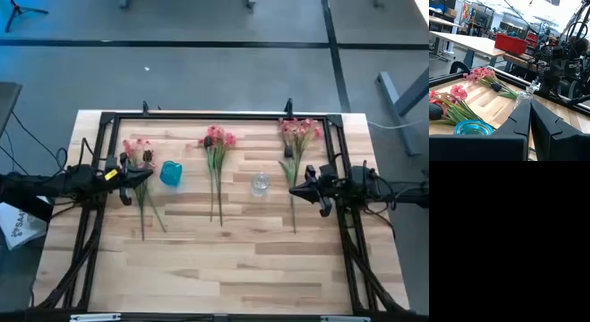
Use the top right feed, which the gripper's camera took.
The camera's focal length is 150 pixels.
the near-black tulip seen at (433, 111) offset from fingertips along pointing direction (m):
0.198
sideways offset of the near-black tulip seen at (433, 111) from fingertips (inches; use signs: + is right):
-8.3
